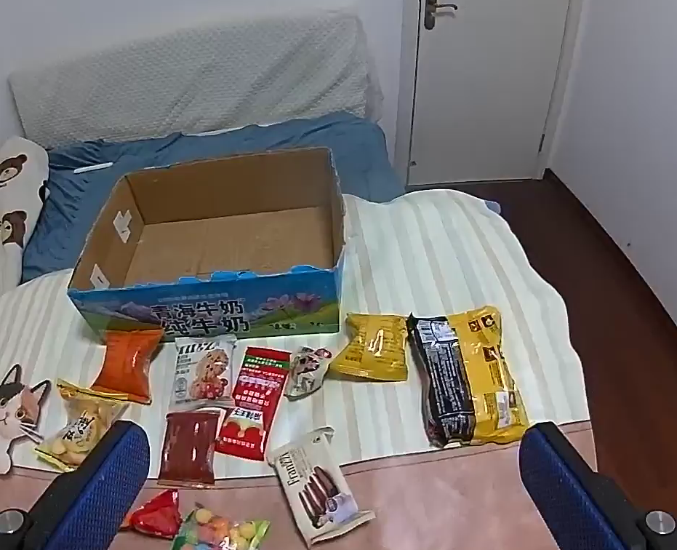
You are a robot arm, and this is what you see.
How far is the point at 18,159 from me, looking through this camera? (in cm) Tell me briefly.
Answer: The point at 18,159 sits 133 centimetres from the camera.
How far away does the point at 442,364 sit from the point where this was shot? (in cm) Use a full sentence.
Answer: The estimated depth of the point at 442,364 from the camera is 52 centimetres.
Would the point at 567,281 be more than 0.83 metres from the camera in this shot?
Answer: Yes.
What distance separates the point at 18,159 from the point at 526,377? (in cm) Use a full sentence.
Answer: The vector from the point at 18,159 to the point at 526,377 has a length of 174 centimetres.
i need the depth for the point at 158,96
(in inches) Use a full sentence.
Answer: The distance from the camera to the point at 158,96 is 64 inches.
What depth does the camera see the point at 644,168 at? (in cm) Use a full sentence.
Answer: The distance between the lens and the point at 644,168 is 155 centimetres.
